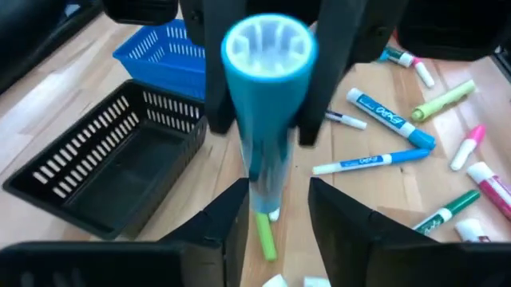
How far vertically does the green marker at x=451, y=210 sit from the gripper's forward line, in the gripper's own frame? -> down by 8.6 cm
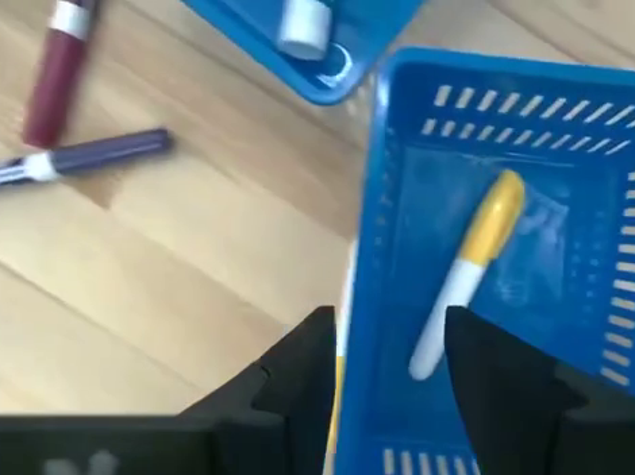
How far vertically does the yellow-capped marker at x=492, y=224 sit from the gripper's forward line, in the gripper's own frame? -> up by 0.5 cm
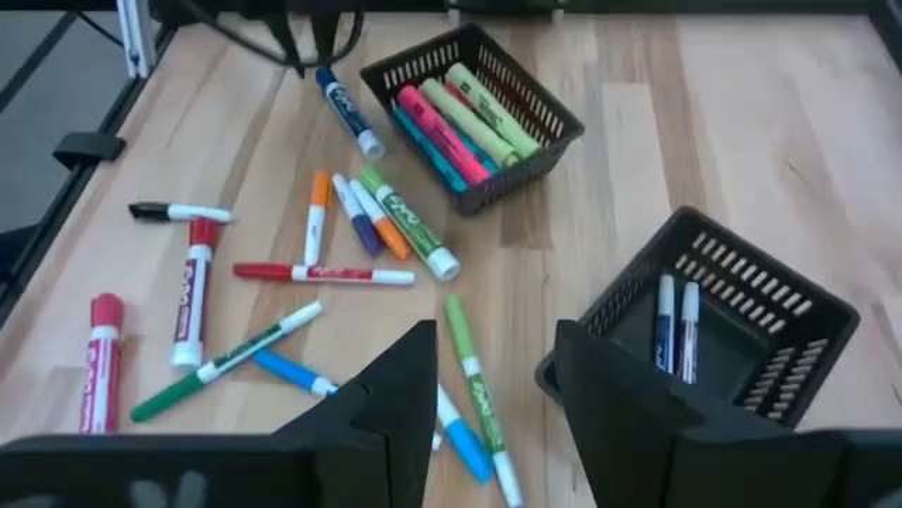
How far vertically does the green marker at x=186, y=387 sit from the gripper's forward line, in the gripper's own frame? -> down by 12.8 cm
